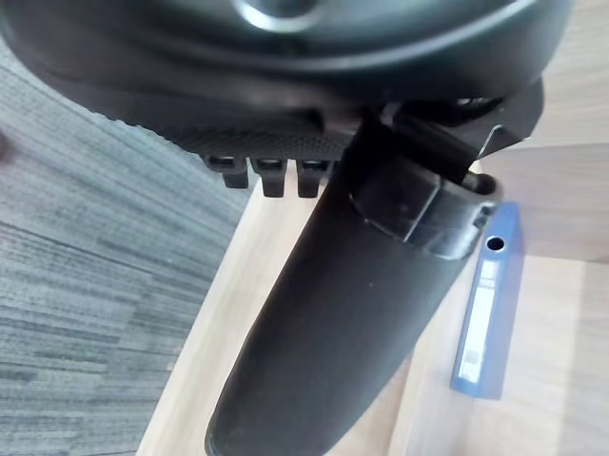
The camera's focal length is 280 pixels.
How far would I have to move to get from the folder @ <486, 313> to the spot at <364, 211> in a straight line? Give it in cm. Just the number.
46.3
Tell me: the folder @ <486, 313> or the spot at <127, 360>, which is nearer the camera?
folder @ <486, 313>
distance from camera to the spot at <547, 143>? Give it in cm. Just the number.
34.1
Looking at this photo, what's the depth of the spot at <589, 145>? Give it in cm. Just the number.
32.1
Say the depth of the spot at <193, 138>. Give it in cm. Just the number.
7.5
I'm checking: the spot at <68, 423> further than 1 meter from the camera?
no
